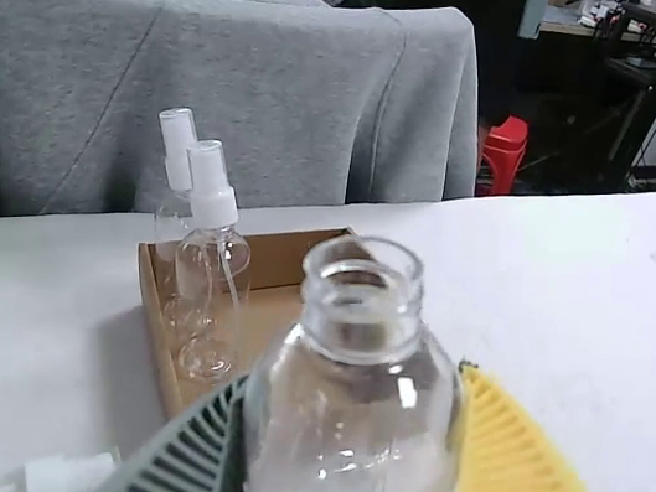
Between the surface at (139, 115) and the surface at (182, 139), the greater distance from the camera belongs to the surface at (139, 115).
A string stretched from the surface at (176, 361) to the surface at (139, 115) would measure 216 mm.
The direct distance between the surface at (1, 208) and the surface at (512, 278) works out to 440 mm.
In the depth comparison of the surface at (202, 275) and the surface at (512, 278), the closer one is the surface at (202, 275).
